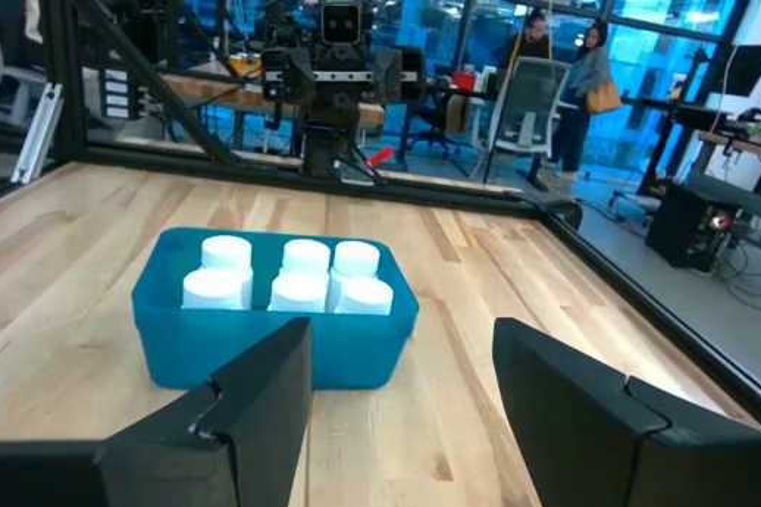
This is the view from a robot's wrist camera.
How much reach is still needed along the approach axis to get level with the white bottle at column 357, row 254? ~25.9 cm
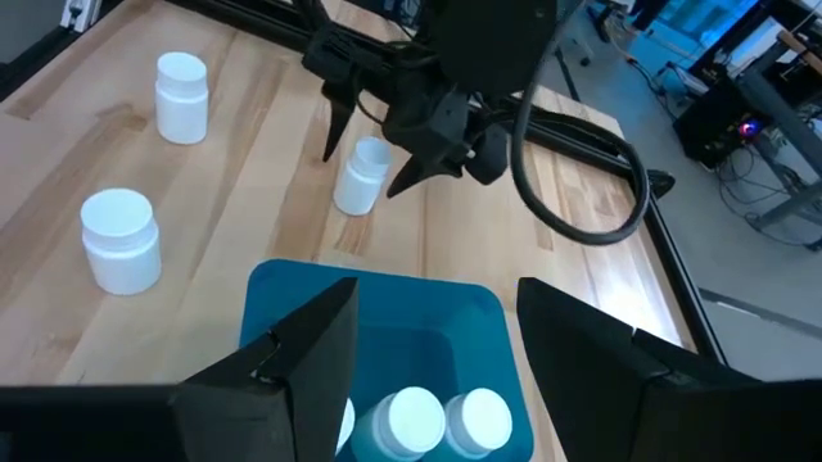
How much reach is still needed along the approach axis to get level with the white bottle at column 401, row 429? ~8.2 cm
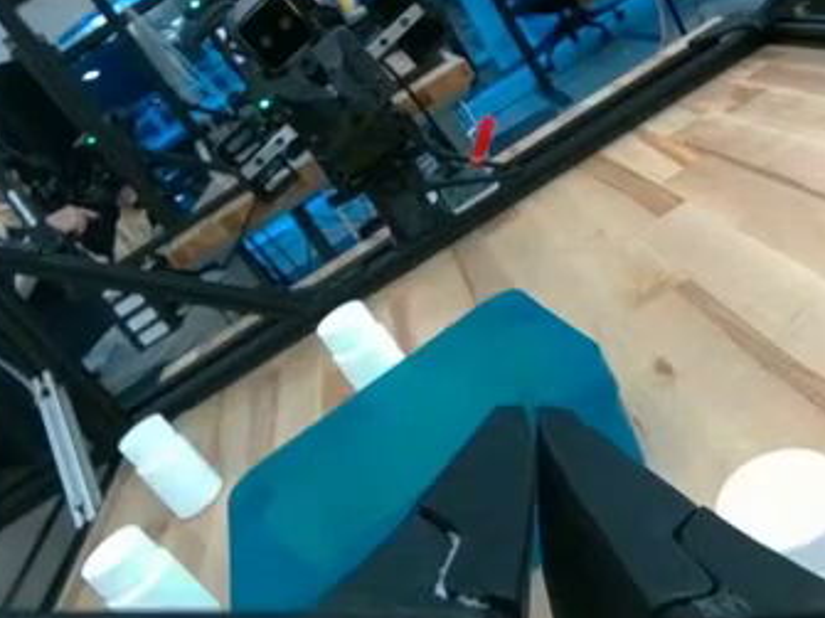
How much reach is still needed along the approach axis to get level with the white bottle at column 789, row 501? ~8.7 cm
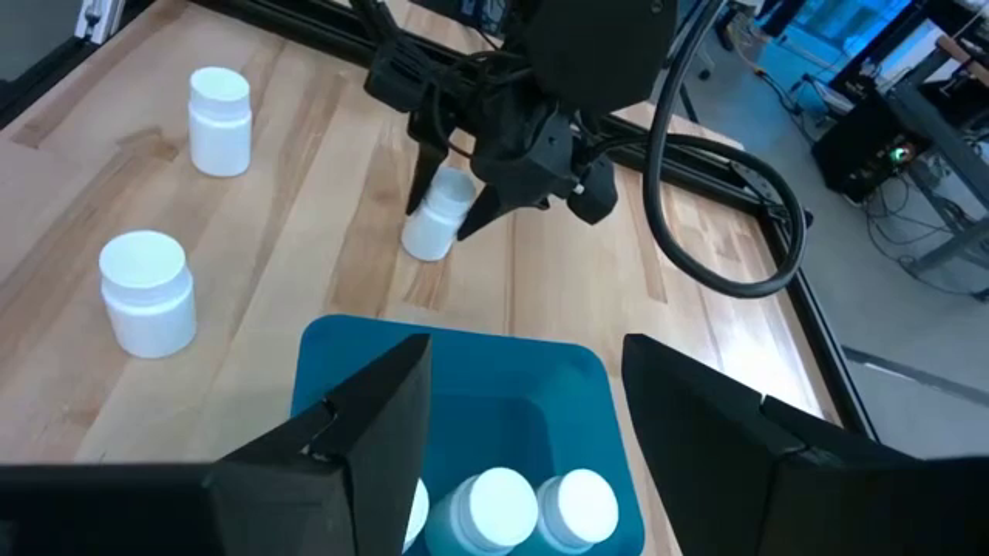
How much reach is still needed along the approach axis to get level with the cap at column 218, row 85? ~26.7 cm
